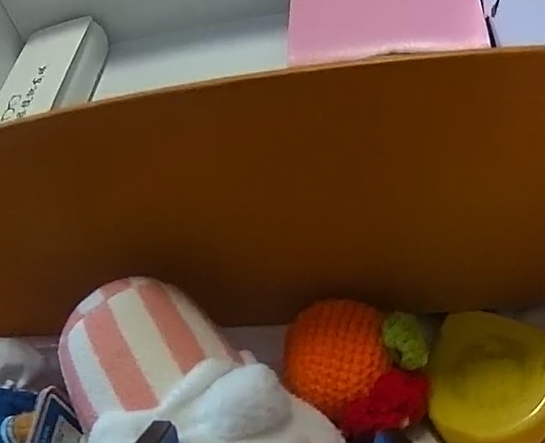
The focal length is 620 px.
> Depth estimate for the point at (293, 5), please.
32.4 cm
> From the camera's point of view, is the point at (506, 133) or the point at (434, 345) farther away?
the point at (434, 345)
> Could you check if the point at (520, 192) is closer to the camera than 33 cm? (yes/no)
yes
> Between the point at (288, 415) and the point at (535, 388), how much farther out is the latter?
3.8 cm
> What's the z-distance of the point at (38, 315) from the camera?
23.6 cm
